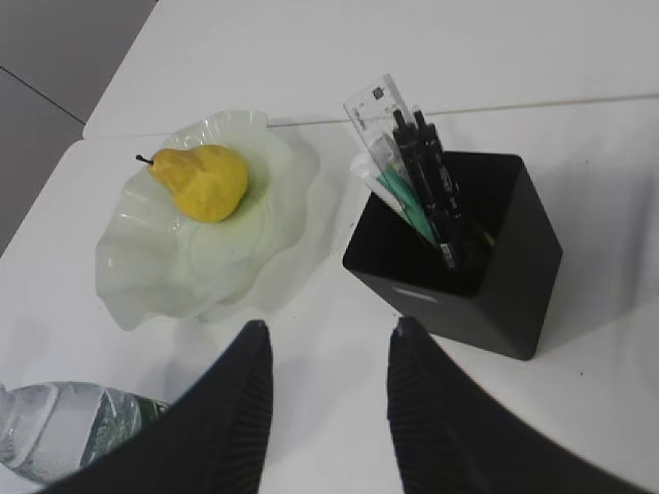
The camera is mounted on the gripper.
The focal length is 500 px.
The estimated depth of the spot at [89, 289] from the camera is 22.3in.
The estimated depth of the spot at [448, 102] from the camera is 16.1in.
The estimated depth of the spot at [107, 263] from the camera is 18.5in.
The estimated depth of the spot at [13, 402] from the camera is 10.2in.
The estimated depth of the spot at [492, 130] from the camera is 14.6in.
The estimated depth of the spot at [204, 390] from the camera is 3.4in.
